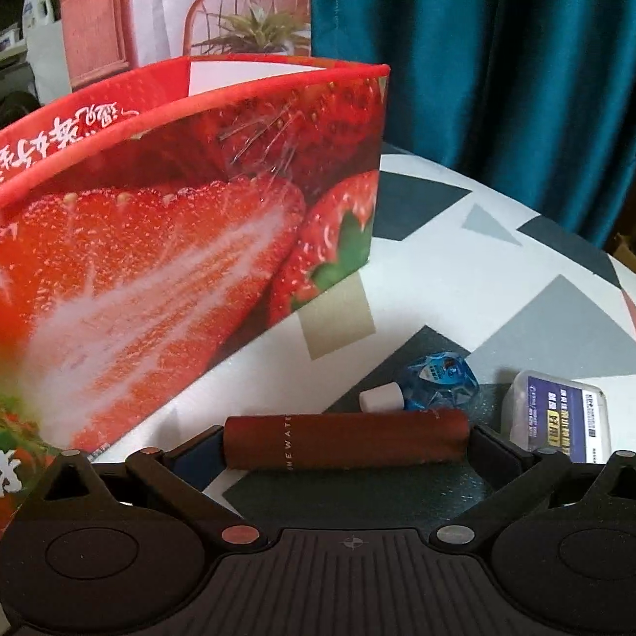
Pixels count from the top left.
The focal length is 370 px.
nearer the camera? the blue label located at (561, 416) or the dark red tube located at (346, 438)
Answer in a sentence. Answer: For the blue label located at (561, 416) versus the dark red tube located at (346, 438), closer to the camera is the dark red tube.
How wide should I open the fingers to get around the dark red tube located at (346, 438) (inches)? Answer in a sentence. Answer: The real-world width of the dark red tube located at (346, 438) is close to 0.8 inches.
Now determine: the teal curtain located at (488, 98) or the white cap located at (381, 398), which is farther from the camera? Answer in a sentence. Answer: Looking at the teal curtain located at (488, 98) and the white cap located at (381, 398), the one further back is the teal curtain.
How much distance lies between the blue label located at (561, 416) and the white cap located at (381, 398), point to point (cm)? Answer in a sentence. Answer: The distance of the blue label located at (561, 416) from the white cap located at (381, 398) is about 8.5 centimeters.
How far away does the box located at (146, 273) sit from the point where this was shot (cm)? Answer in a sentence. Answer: The box located at (146, 273) is at a depth of 12.0 centimeters.
